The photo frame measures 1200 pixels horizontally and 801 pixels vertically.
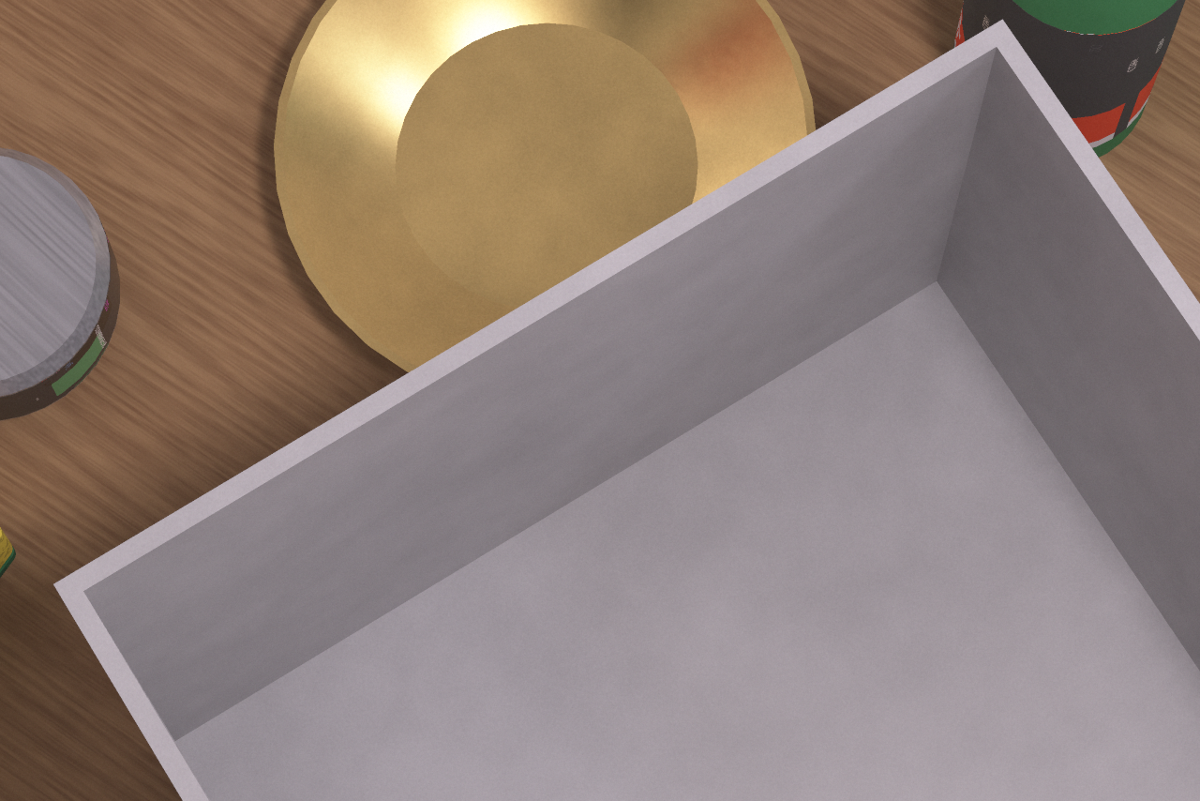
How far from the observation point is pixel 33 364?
1.244 meters

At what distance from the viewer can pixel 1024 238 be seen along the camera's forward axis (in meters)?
1.156

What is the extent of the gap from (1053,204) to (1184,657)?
0.674 ft

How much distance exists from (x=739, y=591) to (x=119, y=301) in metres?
0.223

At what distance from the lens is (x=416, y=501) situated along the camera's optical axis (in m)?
1.150

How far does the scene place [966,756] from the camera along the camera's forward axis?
124.1 cm

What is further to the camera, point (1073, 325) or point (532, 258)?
point (532, 258)

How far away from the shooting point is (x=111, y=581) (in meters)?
1.042

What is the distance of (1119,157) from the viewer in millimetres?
1297

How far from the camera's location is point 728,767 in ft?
4.069

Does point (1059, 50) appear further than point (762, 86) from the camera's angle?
No

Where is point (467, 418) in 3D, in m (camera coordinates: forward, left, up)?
(1.101, 0.037, -0.005)

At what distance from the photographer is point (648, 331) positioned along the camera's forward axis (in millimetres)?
1130

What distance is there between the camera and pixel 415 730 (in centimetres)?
124.4

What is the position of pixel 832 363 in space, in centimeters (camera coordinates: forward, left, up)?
(127.5, -7.6, 1.2)

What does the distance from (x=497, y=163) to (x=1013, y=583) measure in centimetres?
21.9

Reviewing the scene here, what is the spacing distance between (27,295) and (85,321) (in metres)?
0.020

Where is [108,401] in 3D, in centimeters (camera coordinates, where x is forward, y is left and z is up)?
(127.7, 16.0, 0.0)

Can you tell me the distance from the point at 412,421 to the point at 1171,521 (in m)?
0.250

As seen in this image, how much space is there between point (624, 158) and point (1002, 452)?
0.158m

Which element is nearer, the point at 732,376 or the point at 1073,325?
the point at 1073,325
